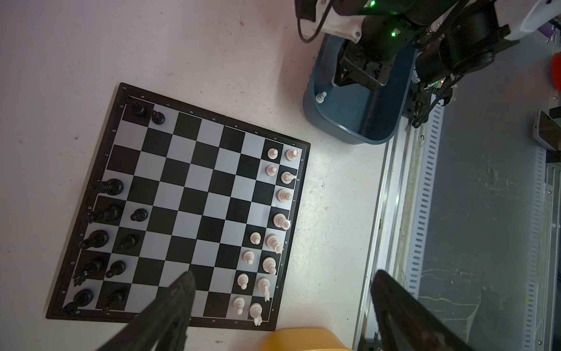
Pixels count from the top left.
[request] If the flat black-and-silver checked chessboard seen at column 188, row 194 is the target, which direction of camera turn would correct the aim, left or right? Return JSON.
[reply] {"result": "left"}
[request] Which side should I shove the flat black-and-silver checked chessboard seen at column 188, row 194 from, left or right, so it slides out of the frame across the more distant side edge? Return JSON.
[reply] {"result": "left"}
